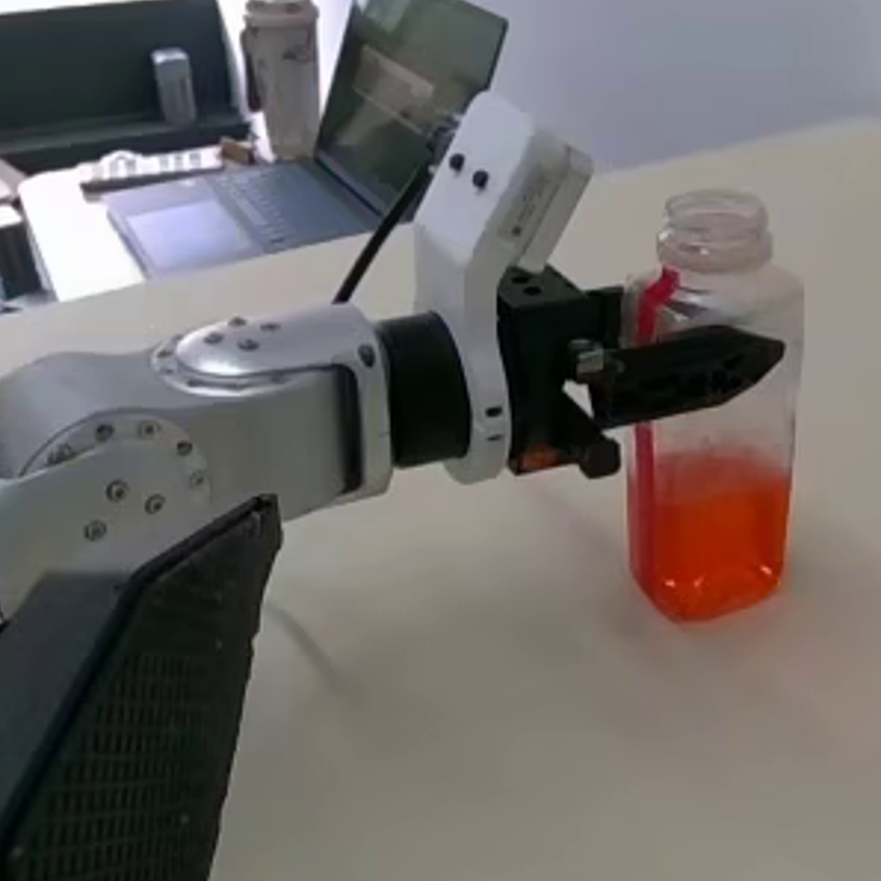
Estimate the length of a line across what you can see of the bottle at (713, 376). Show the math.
Actual span ≈ 15.9 cm
Opposite edges: (713, 190), (713, 616)
Span in pixels = 616 - 190 = 426 px
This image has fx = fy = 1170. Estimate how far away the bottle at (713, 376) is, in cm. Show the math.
Depth = focal length × actual span / span in pixels = 1170 × 15.9 / 426 = 43.7 cm
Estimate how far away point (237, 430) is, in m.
0.328
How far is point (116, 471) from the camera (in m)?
0.309
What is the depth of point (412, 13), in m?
1.133
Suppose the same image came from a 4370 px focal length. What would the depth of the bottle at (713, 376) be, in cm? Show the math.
Depth = focal length × actual span / span in pixels = 4370 × 15.9 / 426 = 163.1 cm
